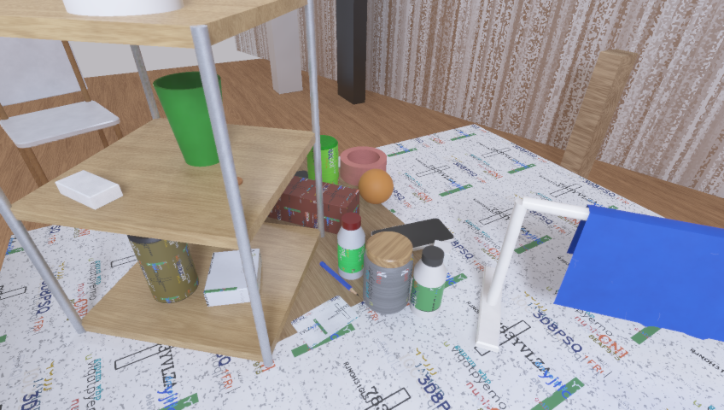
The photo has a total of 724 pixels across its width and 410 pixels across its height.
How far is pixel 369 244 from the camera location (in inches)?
20.88

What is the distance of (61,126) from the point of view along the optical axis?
6.132ft

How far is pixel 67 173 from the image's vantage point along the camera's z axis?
18.85 inches

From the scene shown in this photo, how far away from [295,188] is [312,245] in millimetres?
125

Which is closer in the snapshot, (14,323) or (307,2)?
(307,2)

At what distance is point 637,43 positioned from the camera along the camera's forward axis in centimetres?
226.6

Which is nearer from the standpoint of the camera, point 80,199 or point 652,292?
point 80,199

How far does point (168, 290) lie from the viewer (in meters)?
0.54

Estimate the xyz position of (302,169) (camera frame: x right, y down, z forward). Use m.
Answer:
(-0.145, -0.086, 0.926)

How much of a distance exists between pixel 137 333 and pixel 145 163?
230mm

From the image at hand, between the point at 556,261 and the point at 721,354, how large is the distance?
0.23 m

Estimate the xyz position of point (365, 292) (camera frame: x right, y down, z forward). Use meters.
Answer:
(0.006, 0.129, 0.561)

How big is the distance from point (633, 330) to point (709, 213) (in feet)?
7.38

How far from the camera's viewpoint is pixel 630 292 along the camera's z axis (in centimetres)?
47.3

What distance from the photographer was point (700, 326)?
46.3 cm

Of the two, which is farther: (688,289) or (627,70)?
(627,70)

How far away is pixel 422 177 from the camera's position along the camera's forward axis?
2.972 feet
